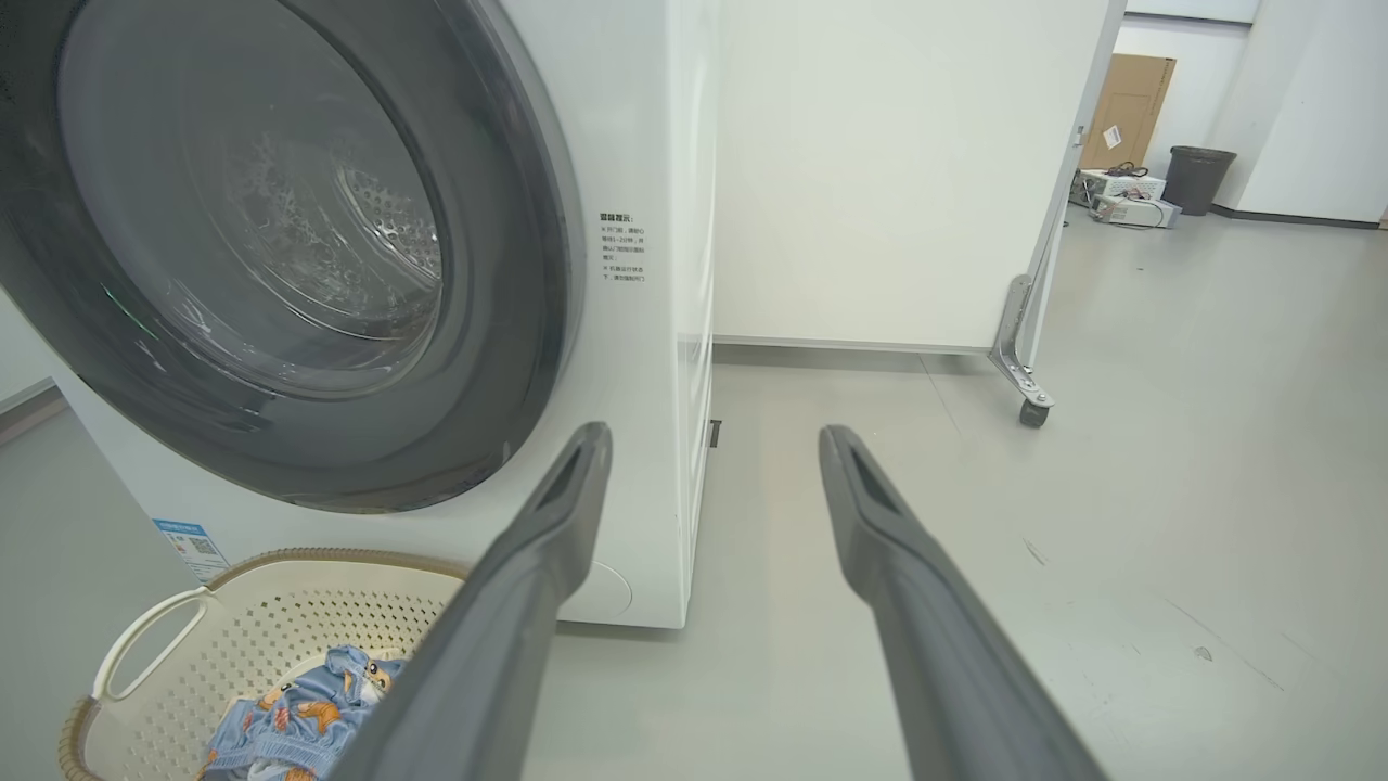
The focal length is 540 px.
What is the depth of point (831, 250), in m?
0.94
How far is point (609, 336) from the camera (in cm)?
37.4
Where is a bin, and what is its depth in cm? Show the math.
Pixel: (1198, 179)
Opposite edges: (1166, 176), (1219, 185)
Span in the image = √((1219 - 1166)² + (185 - 176)²) = 54 px
Physical span ≈ 22.5 cm
Depth = focal length × physical span / span in the image = 540 × 22.5 / 54 = 225.0 cm
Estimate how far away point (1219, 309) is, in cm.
136.1
